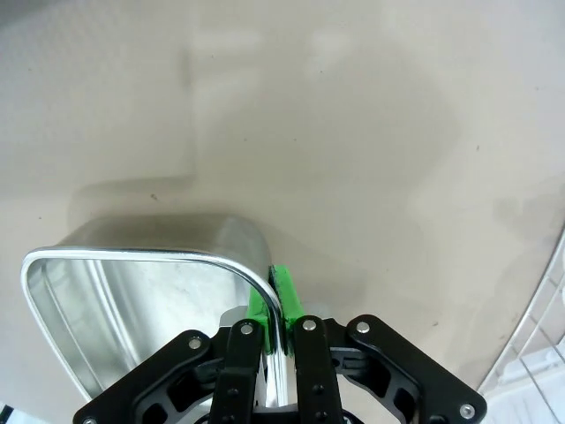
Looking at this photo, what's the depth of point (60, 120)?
13.2 cm
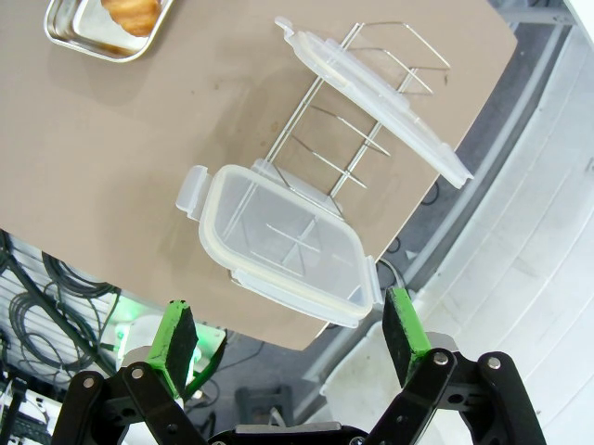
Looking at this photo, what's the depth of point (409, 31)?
34.4 cm
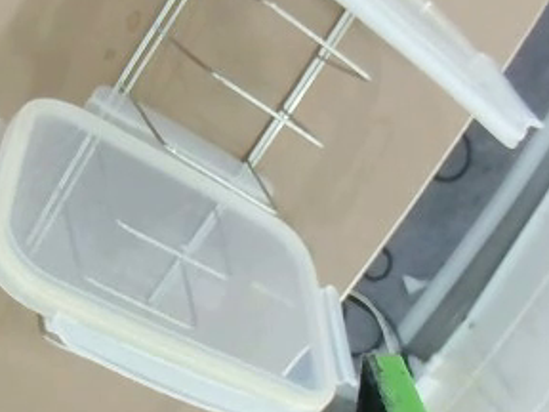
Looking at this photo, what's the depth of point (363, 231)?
46.2 cm
